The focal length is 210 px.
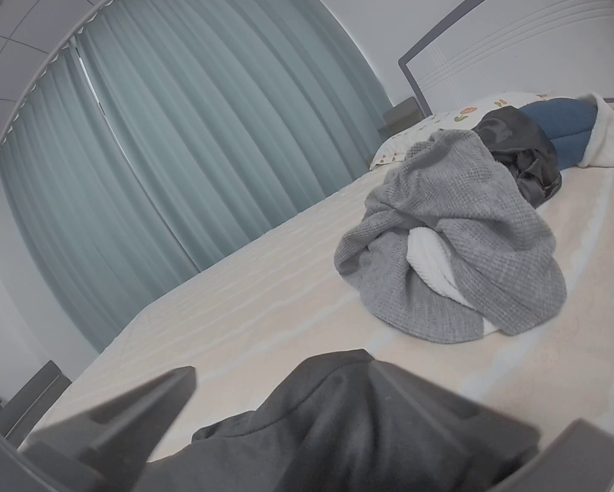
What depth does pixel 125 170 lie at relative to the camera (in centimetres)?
111.0

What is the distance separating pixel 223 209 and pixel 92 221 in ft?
3.625

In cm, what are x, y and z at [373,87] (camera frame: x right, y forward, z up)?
(47.3, 124.3, 105.8)

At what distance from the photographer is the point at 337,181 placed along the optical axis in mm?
1339

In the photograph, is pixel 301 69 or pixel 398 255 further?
pixel 301 69

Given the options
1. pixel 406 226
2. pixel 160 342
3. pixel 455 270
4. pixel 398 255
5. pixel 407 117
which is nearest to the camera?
pixel 455 270

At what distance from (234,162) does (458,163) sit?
1285 mm

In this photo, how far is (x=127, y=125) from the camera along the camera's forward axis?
1034mm

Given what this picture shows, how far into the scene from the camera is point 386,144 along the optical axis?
900 millimetres

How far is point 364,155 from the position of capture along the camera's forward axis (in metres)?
1.382

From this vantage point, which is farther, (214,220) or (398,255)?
(214,220)

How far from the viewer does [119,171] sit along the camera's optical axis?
1.104 meters

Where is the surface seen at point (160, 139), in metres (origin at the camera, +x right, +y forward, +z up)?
(-0.916, 1.108, 0.710)

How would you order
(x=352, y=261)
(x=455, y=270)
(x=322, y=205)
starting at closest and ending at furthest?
(x=455, y=270) < (x=352, y=261) < (x=322, y=205)

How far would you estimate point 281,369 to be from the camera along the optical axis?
0.179m

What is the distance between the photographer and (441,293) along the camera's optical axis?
0.143 m

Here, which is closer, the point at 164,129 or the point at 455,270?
the point at 455,270

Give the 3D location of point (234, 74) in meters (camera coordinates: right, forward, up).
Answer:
(-0.410, 1.081, 1.075)

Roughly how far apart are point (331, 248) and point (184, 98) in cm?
140.9

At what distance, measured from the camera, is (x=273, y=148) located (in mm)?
1235

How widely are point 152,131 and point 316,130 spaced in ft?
3.486

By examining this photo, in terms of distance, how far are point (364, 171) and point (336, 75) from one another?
665mm

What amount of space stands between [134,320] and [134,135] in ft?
3.922
